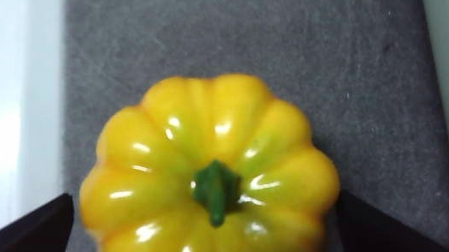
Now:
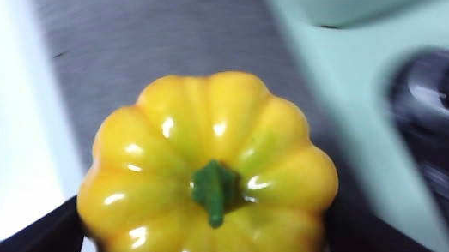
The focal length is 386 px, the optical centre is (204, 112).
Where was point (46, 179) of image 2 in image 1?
[6, 155]
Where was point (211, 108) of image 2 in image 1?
moved
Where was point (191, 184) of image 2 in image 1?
moved
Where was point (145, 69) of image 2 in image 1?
[201, 46]
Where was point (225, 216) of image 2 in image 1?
moved
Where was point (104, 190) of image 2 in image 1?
moved
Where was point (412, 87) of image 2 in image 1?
out of view
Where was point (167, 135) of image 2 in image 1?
moved
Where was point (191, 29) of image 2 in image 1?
[287, 13]
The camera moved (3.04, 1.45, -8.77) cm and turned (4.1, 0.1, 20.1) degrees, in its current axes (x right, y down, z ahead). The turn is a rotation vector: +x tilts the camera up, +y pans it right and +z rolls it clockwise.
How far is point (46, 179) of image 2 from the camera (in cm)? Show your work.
Match in image 1: (6, 155)
Lens distortion: small
Without the rotation = (6, 155) rotated by (-4.1, -0.1, -20.1) degrees = (34, 250)
Disparity in y = 250 - 179 = 71 px
Pixels from centre = 250 - 112 = 138 px
Depth = (focal length * move down - pixels from centre * move ahead) / disparity = (386 * 1.45 - 138 * (-8.77)) / 71 = (559.7 - (-1210.26)) / 71 = 1769.96 / 71 = 24.9 cm
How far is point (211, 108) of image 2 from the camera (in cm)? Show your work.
Match in image 1: it moved, so can't triangulate
Depth by eye ≈ 11.2 cm
